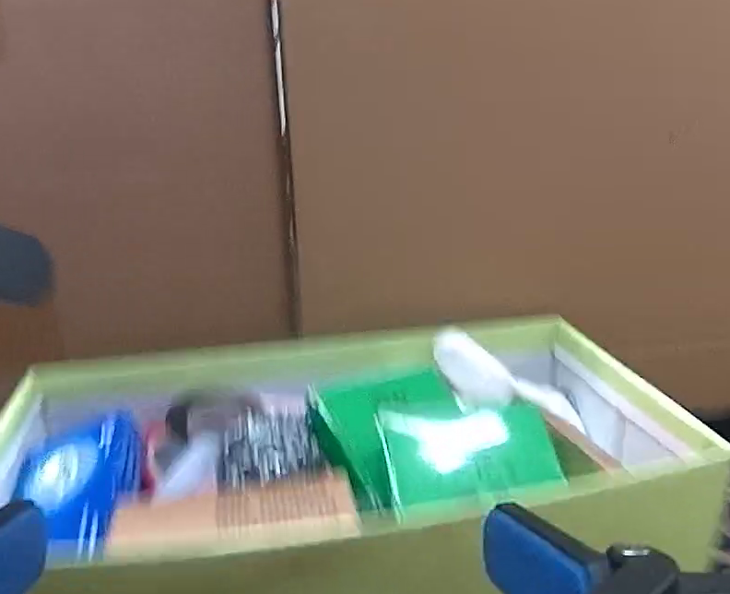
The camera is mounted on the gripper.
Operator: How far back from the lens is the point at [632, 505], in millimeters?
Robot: Maybe 207 mm.
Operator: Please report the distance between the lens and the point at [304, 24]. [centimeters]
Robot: About 31.7 cm from the camera.
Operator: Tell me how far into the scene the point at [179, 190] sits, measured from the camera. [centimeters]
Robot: Approximately 33.3 cm.
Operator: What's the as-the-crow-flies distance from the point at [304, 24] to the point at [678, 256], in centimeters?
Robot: The distance is about 24.2 cm.
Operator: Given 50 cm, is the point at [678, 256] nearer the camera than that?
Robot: Yep
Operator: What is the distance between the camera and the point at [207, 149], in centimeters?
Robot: Looks like 33.1 cm.
